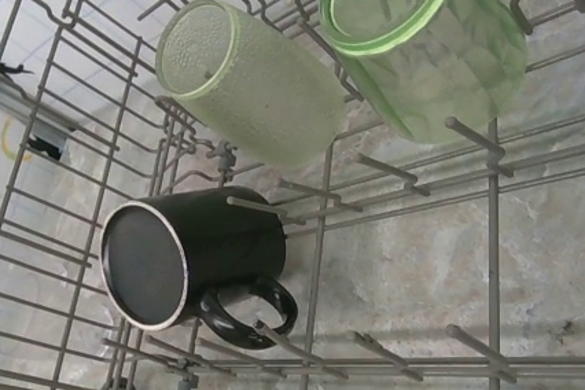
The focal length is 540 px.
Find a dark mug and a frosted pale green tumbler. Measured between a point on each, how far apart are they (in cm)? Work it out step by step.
Dark mug: at (183, 256), depth: about 30.3 cm
Frosted pale green tumbler: at (253, 84), depth: about 30.3 cm
Offset in the image plane: about 10.5 cm
Depth offset = 30.3 - 30.3 = 0.0 cm
Distance = sqrt(offset in the image plane^2 + depth offset^2) = sqrt(10.5^2 + 0.0^2) = 10.5 cm
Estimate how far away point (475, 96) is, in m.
0.269
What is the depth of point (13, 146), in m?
0.869
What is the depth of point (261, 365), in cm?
36.7
